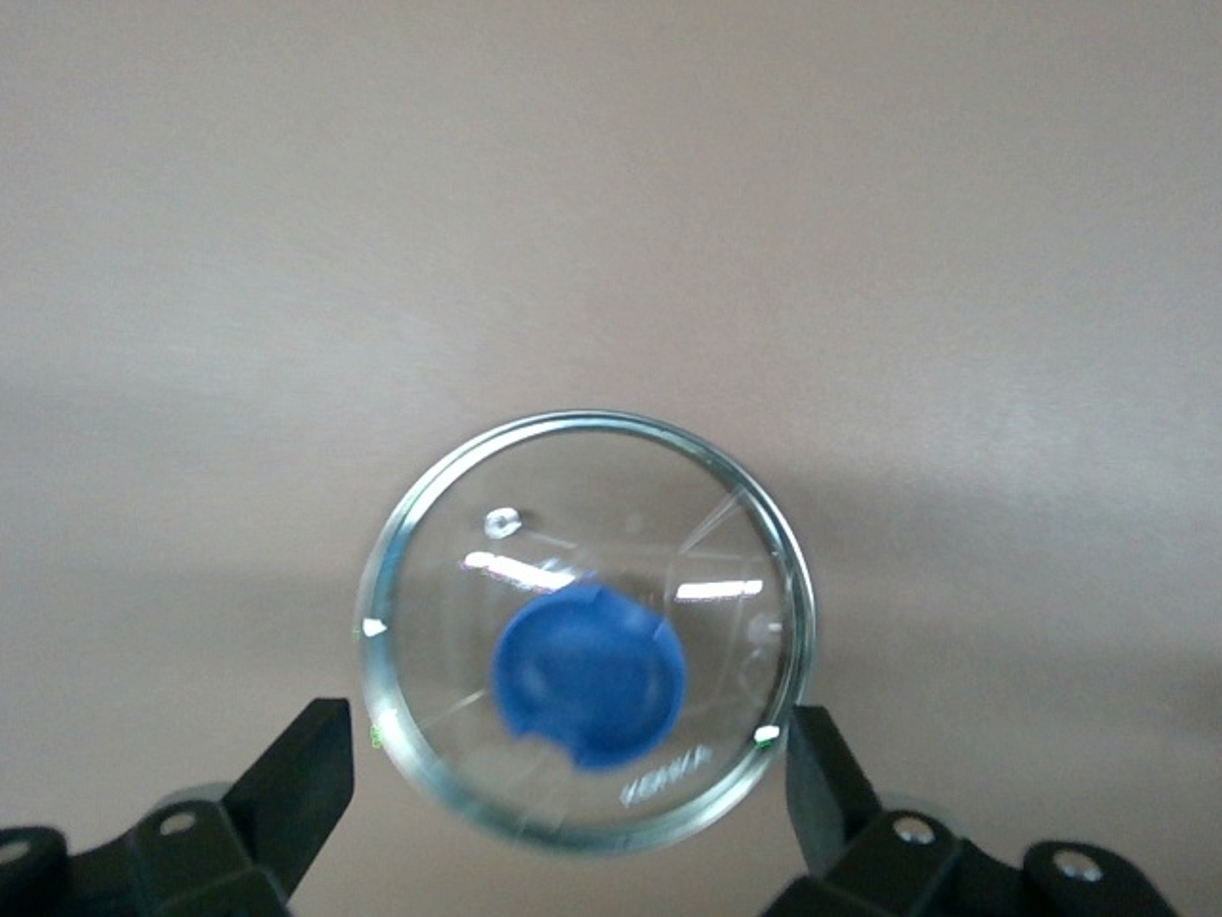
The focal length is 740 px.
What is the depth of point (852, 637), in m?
0.280
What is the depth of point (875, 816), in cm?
11.5
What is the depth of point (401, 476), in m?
0.270
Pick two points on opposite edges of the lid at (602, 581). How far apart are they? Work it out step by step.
Real size ≈ 16.4 cm
Edges: (502, 833), (665, 425)
Size in the image = √((665 - 502)² + (833 - 425)²) = 439 px
